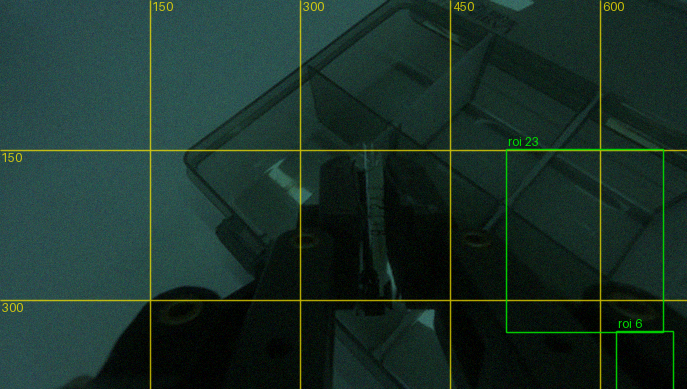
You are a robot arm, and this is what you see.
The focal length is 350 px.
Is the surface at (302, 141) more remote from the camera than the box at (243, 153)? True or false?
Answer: true
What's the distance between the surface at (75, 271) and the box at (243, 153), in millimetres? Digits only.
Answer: 95
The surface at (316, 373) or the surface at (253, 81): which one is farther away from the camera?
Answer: surface at (253, 81)
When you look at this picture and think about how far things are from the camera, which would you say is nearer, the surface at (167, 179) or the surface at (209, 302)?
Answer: surface at (209, 302)
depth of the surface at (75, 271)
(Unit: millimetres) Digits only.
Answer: 158
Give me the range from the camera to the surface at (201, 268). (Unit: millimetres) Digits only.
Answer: 154
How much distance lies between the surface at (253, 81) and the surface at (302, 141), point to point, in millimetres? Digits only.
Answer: 55
